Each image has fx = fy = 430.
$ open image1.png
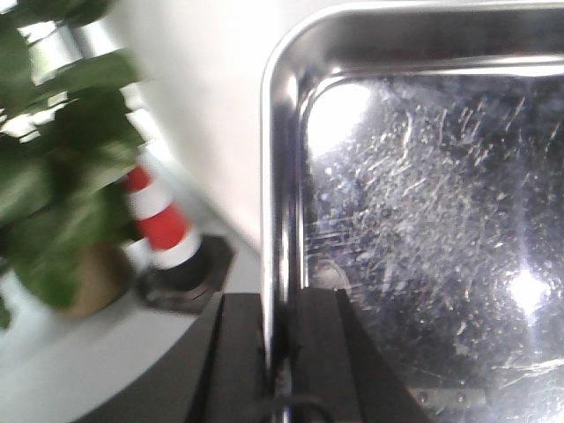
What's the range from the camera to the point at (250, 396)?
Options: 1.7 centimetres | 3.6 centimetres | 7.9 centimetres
7.9 centimetres
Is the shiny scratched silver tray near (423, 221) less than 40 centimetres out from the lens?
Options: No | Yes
Yes
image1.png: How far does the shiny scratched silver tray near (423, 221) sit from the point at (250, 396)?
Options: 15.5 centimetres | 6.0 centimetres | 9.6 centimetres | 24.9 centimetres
9.6 centimetres
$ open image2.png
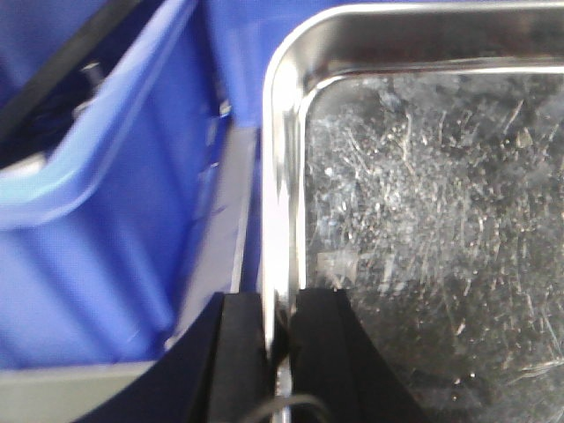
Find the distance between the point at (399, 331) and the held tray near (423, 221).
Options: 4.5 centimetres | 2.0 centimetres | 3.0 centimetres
4.5 centimetres
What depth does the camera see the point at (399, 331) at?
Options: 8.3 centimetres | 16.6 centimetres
16.6 centimetres
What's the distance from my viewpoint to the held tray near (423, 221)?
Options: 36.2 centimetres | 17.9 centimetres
17.9 centimetres
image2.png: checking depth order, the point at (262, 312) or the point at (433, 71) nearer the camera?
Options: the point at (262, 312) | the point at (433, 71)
the point at (262, 312)
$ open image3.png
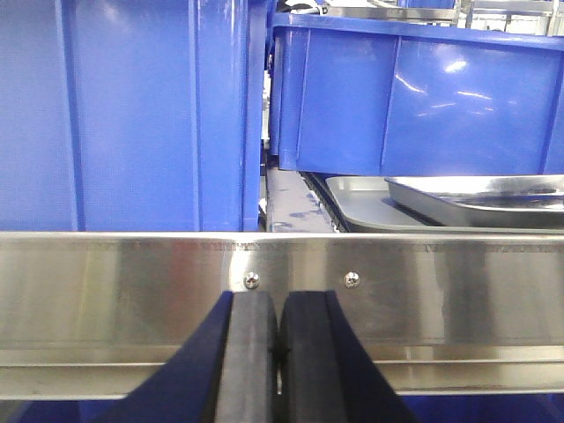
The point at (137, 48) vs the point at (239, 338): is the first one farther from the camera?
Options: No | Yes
Yes
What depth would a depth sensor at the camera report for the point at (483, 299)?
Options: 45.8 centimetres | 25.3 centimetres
25.3 centimetres
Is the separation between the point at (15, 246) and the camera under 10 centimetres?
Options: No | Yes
No
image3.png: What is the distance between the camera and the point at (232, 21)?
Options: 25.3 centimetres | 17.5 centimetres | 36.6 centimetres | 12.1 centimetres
25.3 centimetres
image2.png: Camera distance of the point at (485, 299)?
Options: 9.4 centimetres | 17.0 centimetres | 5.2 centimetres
17.0 centimetres
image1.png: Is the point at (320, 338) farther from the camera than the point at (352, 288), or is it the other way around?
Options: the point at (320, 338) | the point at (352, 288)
the point at (352, 288)
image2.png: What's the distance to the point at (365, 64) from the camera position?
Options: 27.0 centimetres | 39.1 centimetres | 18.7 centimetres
18.7 centimetres
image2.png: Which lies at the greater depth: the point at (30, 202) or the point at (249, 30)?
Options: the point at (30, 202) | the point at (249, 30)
the point at (249, 30)
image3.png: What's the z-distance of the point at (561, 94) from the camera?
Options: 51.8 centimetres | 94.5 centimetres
51.8 centimetres
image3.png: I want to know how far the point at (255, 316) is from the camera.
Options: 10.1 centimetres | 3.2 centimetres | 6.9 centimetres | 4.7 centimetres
10.1 centimetres
